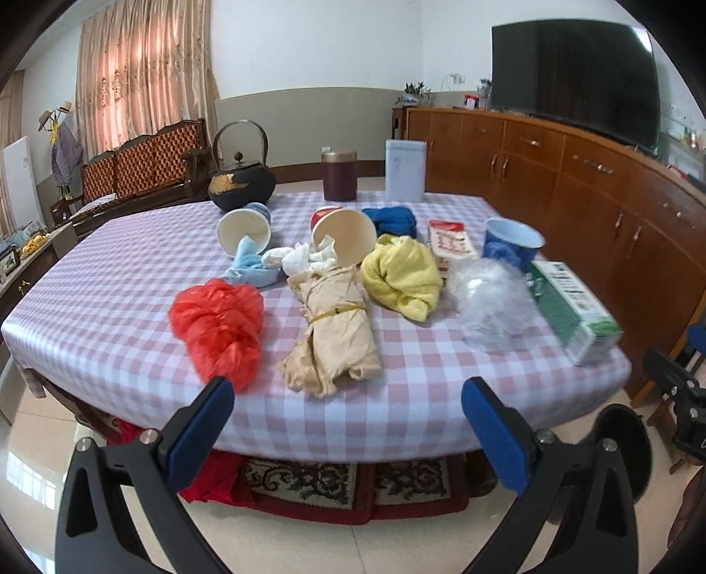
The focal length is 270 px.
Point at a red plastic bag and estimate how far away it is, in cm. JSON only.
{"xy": [219, 322], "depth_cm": 17.9}
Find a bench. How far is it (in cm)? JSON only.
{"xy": [134, 175], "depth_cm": 180.3}
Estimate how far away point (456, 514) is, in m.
0.407
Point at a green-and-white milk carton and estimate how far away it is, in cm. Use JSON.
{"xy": [574, 305], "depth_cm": 18.5}
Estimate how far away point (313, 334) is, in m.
0.201
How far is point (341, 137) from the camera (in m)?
2.317
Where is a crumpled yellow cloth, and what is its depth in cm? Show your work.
Location: (404, 276)
Edges: (367, 254), (439, 296)
Size in the image = sqrt((439 - 367)^2 + (296 - 254)^2) = 83 px
Actual size: about 7.5 cm
Depth = focal length * actual size / size in the image = 270 * 7.5 / 83 = 24.4 cm
